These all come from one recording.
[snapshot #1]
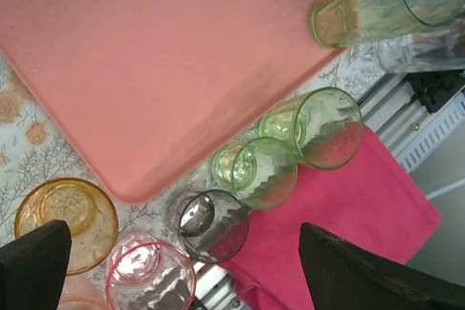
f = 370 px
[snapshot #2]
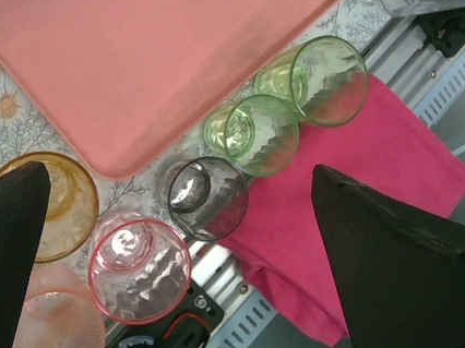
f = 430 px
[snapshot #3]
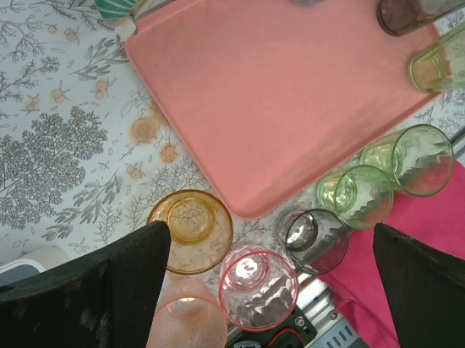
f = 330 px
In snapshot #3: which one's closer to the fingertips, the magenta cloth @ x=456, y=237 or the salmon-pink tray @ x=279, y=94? the salmon-pink tray
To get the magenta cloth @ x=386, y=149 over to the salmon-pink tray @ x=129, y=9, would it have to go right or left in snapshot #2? left
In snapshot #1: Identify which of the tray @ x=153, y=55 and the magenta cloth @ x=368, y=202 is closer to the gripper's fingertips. the tray
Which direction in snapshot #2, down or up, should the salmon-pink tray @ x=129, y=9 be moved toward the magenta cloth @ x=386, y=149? down
